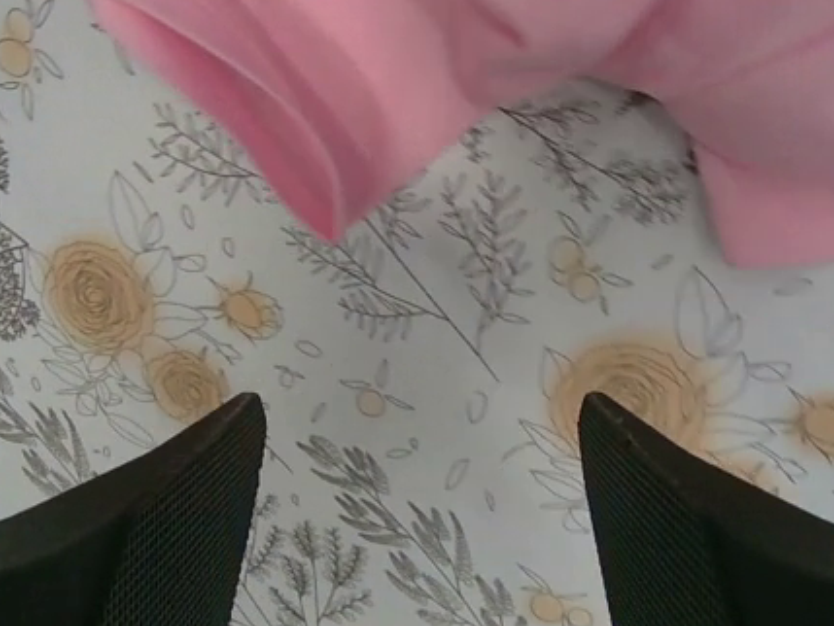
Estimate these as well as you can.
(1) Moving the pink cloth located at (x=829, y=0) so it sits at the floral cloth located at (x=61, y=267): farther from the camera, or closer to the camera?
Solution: farther
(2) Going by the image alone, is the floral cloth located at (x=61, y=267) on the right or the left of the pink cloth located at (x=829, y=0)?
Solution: left
